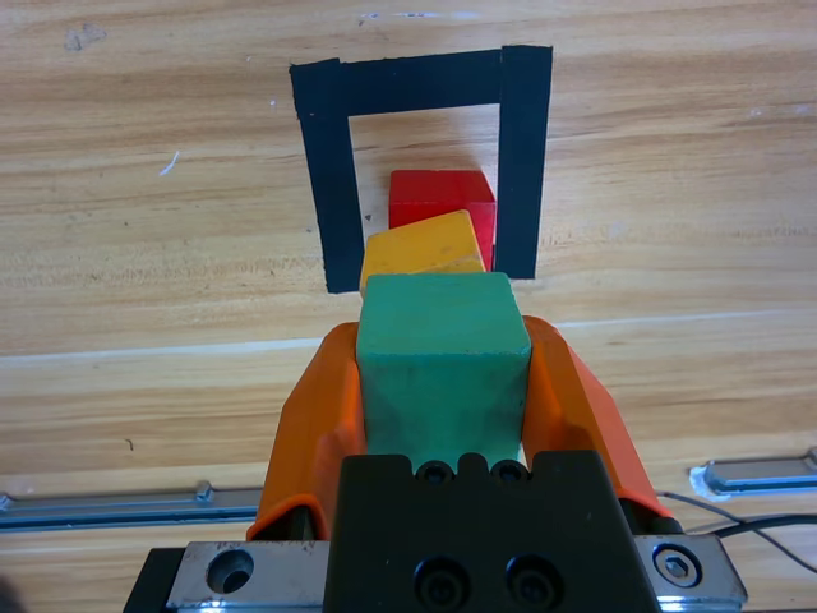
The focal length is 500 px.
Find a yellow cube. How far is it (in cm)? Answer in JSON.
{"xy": [441, 243], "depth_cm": 16.4}
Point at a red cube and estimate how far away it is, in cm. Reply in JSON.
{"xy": [421, 194], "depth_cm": 19.1}
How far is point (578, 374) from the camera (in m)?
0.108
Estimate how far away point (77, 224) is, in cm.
22.9
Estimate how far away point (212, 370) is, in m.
0.276
